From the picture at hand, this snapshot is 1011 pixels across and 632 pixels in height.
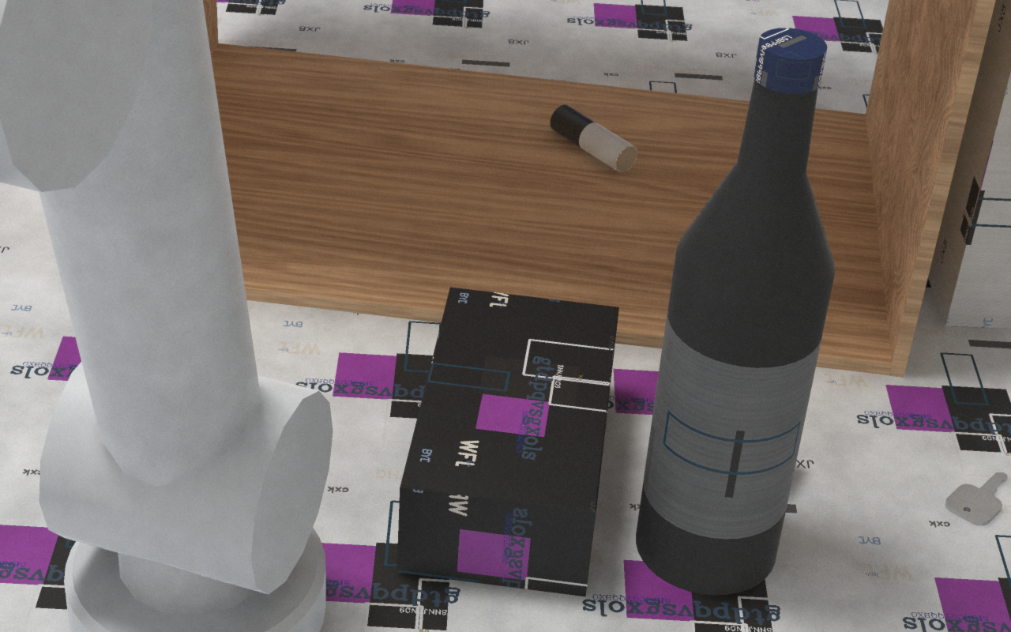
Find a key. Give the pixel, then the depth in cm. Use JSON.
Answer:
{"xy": [977, 501], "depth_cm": 99.9}

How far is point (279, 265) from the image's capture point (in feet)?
3.721

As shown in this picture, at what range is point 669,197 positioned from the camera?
1.229 meters

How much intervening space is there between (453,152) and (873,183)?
29.7 centimetres

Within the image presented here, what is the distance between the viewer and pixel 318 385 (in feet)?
3.449

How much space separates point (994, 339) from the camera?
1.132 meters

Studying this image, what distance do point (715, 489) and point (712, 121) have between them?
0.491 m

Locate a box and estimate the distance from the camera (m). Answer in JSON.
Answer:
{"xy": [509, 443], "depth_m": 0.925}

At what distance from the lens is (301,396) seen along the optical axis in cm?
81.6

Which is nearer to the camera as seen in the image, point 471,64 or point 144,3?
point 144,3

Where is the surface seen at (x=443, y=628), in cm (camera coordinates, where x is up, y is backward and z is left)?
(-15.8, -89.9, 3.1)

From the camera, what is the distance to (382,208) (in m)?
1.195

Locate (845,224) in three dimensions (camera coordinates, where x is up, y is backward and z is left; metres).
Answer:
(0.062, -1.214, -0.232)

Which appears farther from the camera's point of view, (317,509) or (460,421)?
(460,421)

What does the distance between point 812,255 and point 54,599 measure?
1.356ft

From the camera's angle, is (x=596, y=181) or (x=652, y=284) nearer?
(x=652, y=284)

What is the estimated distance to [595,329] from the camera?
39.82 inches

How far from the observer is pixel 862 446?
1.037 m

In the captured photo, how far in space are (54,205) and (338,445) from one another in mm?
354
